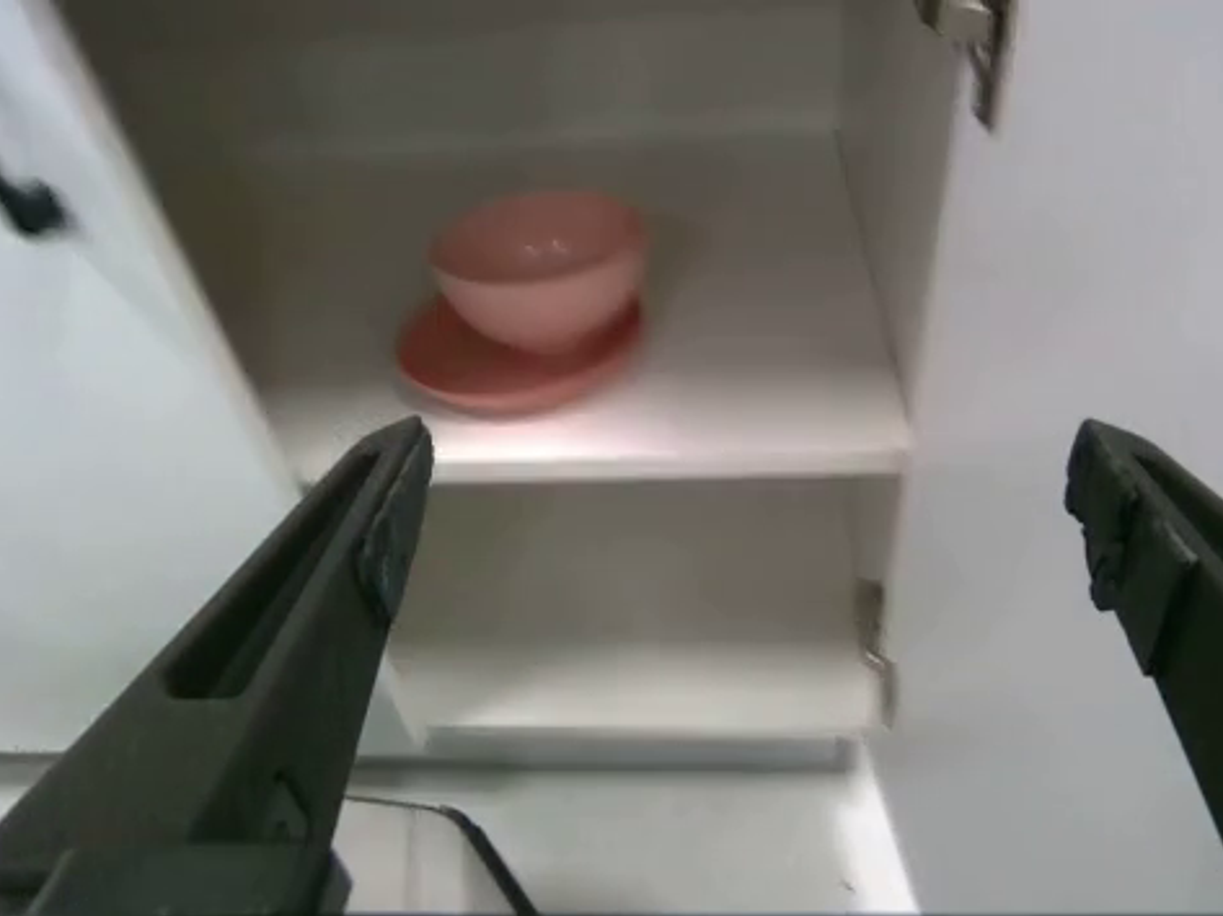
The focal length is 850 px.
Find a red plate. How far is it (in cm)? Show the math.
Location: (469, 371)
Edges: (399, 357), (629, 357)
Span in the image = 629 - 399 = 230 px
True span ≈ 15.3 cm
Depth = focal length * true span / span in the image = 850 * 15.3 / 230 = 56.5 cm
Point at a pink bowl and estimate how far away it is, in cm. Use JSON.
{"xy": [564, 296], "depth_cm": 50.6}
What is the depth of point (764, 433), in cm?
49.6
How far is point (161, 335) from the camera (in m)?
0.421
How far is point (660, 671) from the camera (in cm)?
70.5
